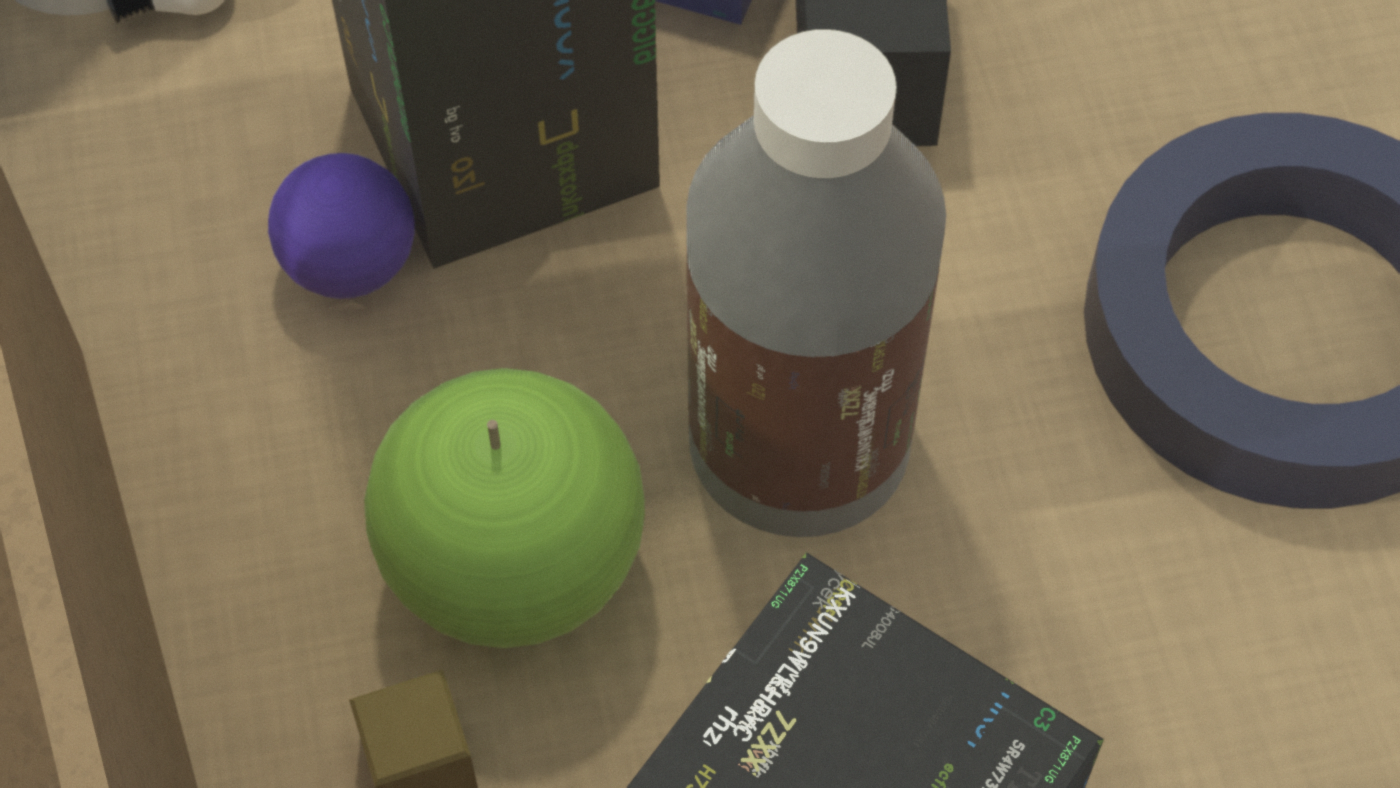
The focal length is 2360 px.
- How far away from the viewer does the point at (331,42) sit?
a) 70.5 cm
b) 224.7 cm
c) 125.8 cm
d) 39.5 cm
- a
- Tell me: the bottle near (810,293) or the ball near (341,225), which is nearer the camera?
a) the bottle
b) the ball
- a
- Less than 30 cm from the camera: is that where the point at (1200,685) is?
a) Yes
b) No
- b
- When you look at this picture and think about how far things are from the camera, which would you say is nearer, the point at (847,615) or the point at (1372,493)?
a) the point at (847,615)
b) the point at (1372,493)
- a
